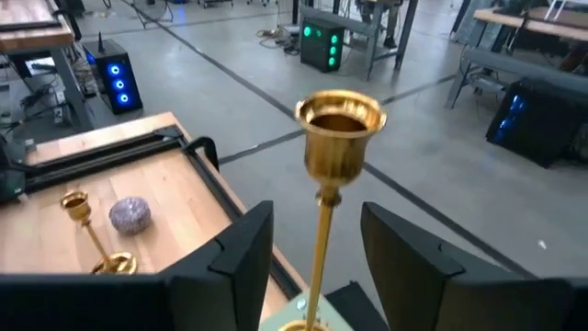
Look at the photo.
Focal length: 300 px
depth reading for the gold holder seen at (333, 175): 0.11m
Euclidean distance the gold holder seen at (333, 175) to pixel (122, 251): 0.50m
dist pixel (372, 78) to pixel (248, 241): 3.48m
